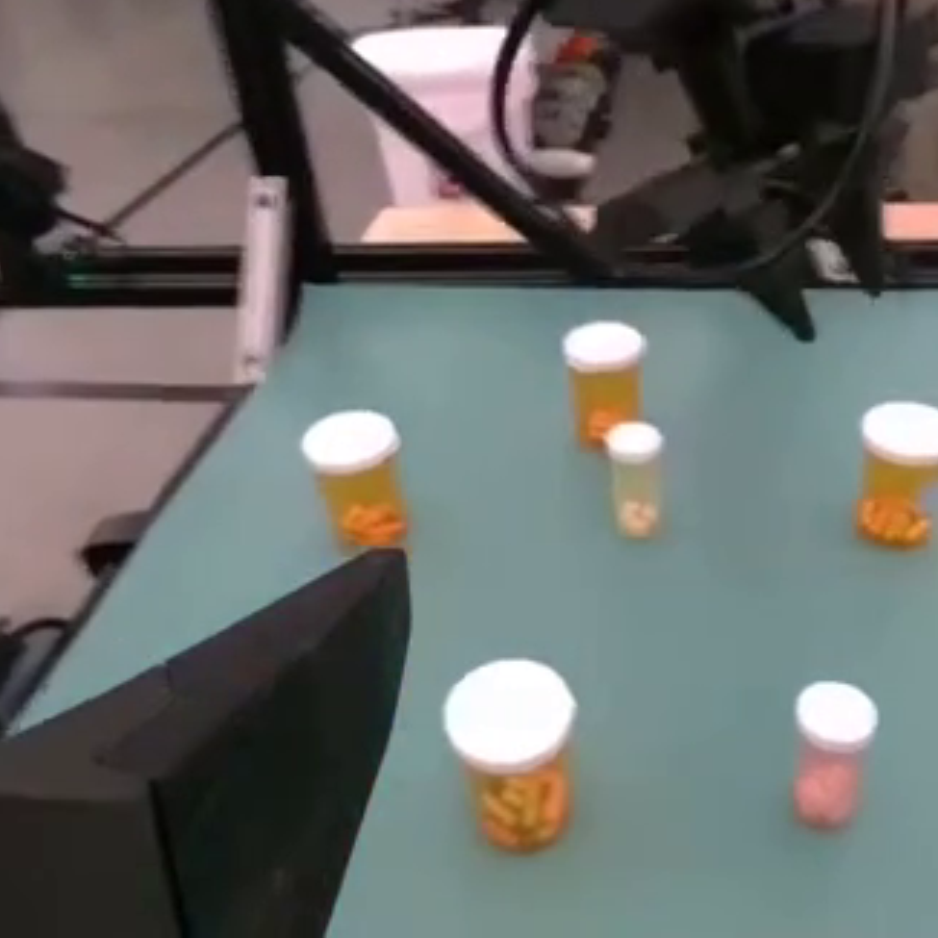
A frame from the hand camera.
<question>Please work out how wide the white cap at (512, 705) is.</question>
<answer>~1.8 in</answer>
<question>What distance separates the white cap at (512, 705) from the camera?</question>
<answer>~13.3 in</answer>
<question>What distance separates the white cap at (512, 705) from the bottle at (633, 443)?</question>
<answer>~6.7 in</answer>
